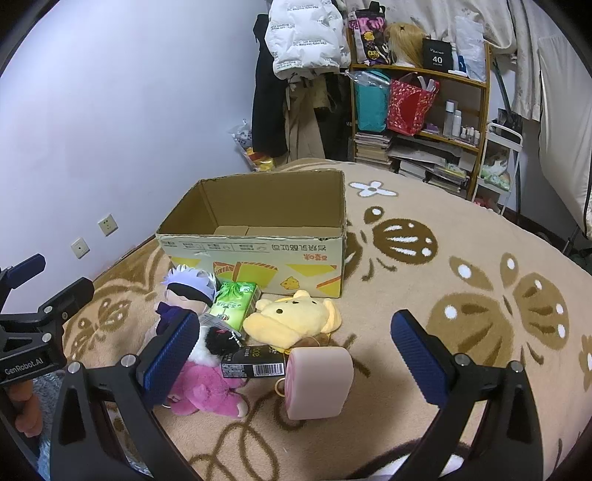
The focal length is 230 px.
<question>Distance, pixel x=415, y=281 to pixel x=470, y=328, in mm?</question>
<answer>Roughly 109 millimetres.</answer>
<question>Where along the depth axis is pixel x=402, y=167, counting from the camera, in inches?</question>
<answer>Depth: 41.3 inches.</answer>
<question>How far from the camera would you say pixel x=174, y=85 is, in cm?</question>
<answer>81.4 centimetres or so.</answer>
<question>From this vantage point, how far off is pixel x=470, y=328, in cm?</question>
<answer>22.0 centimetres, roughly.</answer>
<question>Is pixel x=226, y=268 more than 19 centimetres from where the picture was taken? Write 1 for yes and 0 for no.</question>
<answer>1</answer>
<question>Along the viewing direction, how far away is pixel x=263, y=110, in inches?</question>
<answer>Close to 39.8 inches.</answer>
